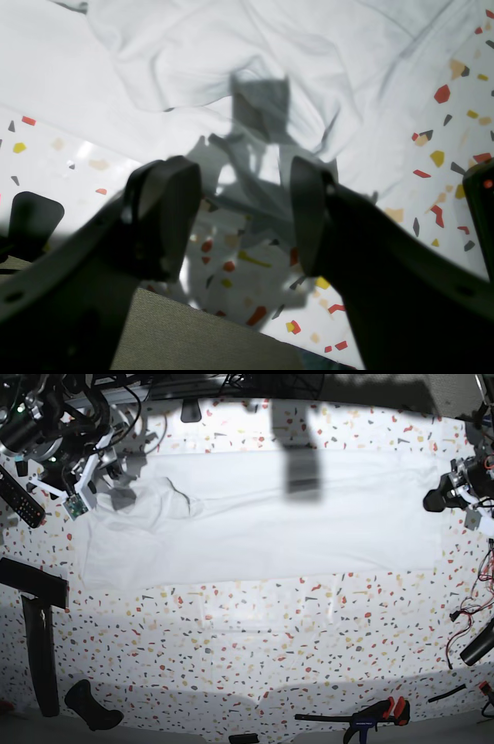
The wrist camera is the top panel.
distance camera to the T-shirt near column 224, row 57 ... 21.1 centimetres
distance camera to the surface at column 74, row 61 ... 20.2 centimetres
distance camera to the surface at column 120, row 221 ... 7.8 centimetres
